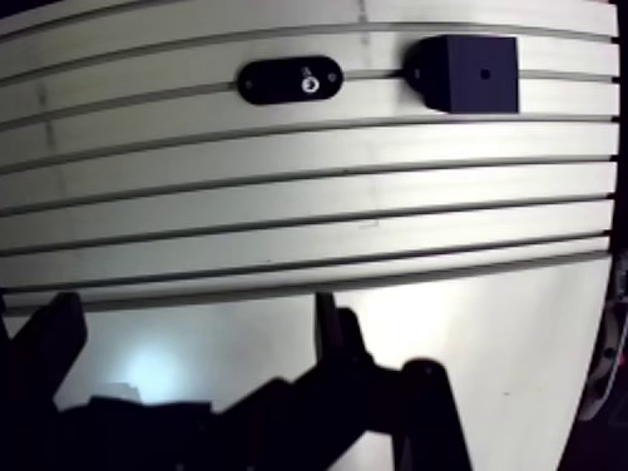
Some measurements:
<question>distance from camera to point column 247, row 227?</question>
<answer>Roughly 51.6 cm.</answer>
<question>Depth to point column 584, row 127, please.</question>
<answer>Roughly 50.6 cm.</answer>
<question>How far is point column 578, row 67 from point column 247, row 227?</question>
<answer>Roughly 43.3 cm.</answer>
<question>Where along the depth axis is point column 157, row 362, counting from the camera?</question>
<answer>Roughly 54.2 cm.</answer>
<question>How far is point column 594, row 114 from where the picture was taken?</question>
<answer>Roughly 50.2 cm.</answer>
<question>What's the distance from my viewpoint to point column 120, row 268?</question>
<answer>Roughly 51.4 cm.</answer>
<question>Depth estimate for point column 578, row 67, please.</question>
<answer>Roughly 48.1 cm.</answer>
<question>Determine the distance from point column 157, row 362 to point column 584, row 127.</question>
<answer>Roughly 59.2 cm.</answer>
